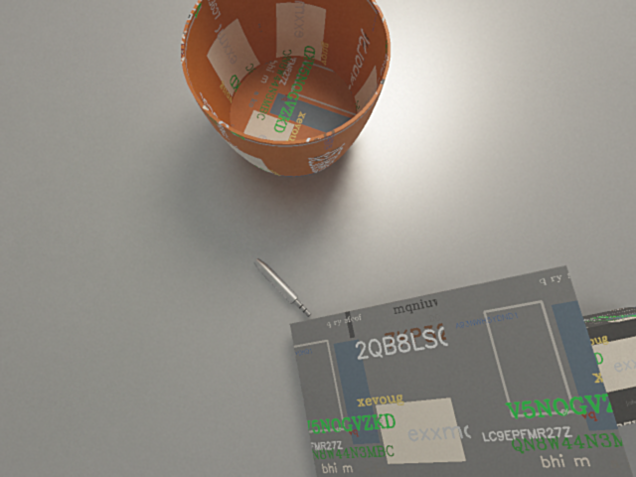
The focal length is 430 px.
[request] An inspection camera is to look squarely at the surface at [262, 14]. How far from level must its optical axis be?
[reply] About 8 degrees
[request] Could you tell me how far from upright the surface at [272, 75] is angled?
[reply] About 90 degrees
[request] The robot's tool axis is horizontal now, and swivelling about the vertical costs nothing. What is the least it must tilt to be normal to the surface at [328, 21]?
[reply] About 8 degrees
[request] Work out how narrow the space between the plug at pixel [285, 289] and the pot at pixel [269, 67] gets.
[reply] About 6 cm
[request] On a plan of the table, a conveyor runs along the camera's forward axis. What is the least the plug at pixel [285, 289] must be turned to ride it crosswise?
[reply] About 45 degrees
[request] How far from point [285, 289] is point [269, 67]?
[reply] About 16 cm
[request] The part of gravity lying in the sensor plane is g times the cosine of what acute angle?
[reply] About 78 degrees
